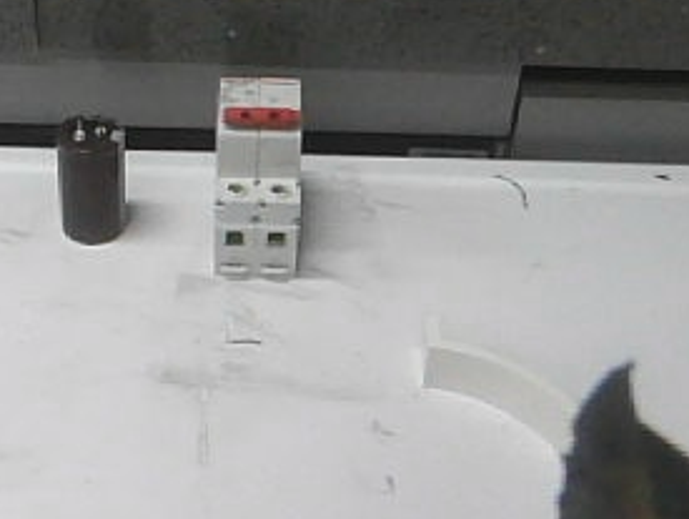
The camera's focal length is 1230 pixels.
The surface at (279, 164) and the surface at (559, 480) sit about 0.16 m from each other.
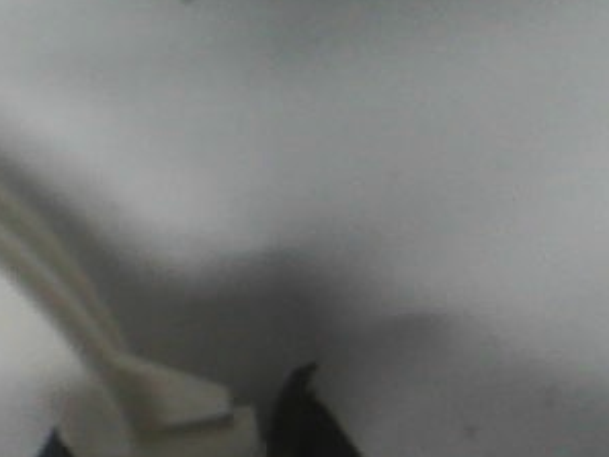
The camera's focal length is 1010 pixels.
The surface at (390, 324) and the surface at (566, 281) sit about 0.02 m from each other.
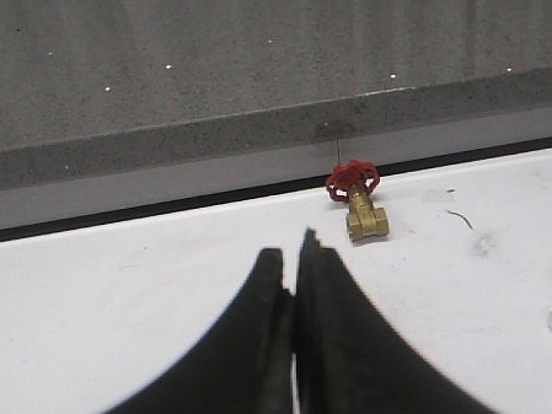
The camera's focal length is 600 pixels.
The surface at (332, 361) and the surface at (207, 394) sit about 0.02 m from each other.
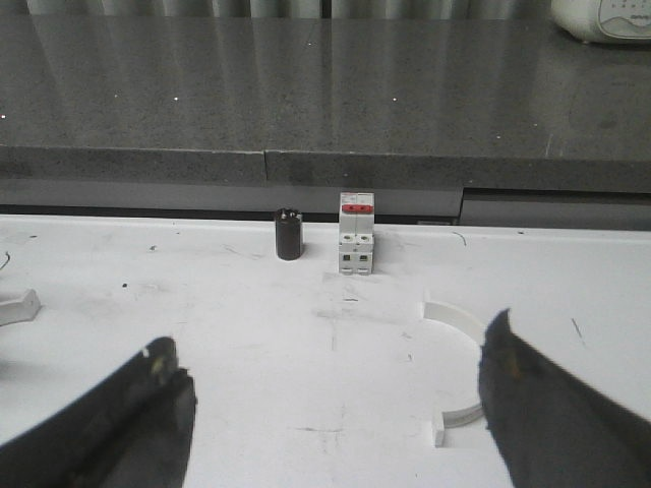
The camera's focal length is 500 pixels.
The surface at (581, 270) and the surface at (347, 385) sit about 0.29 m from each other.
